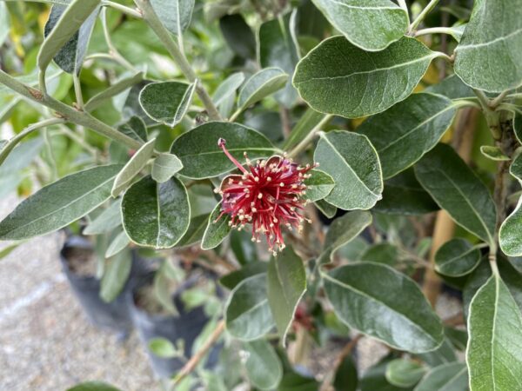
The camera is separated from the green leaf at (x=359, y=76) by 24.4 cm.
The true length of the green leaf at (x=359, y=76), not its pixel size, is 4.6 cm.
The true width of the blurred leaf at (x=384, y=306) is 2.8 cm.
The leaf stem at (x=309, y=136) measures 0.3 cm across.
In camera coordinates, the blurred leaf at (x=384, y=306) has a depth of 31.0 cm.
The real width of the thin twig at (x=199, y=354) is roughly 0.4 cm.
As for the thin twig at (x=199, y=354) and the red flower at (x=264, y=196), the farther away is the thin twig.
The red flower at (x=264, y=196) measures 3.7 cm across.
